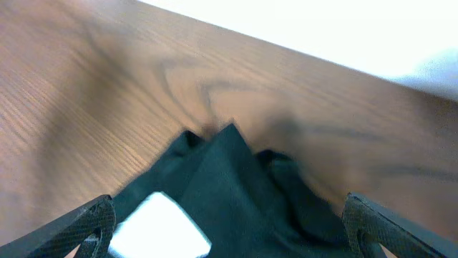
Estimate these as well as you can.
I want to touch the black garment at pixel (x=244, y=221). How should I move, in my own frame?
The black garment is 0.5 in right, 2.5 in down and 2.2 in forward.

